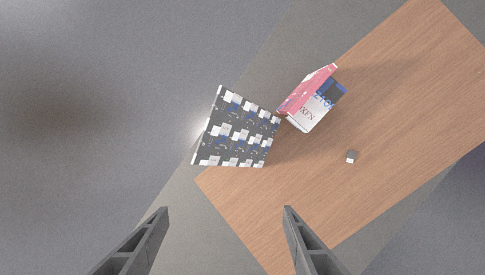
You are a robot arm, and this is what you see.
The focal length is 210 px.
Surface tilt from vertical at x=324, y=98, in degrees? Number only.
90
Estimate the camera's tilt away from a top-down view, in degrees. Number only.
8
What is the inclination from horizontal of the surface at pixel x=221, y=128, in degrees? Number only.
63
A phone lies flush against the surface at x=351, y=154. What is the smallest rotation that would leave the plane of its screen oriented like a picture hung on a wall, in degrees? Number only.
88
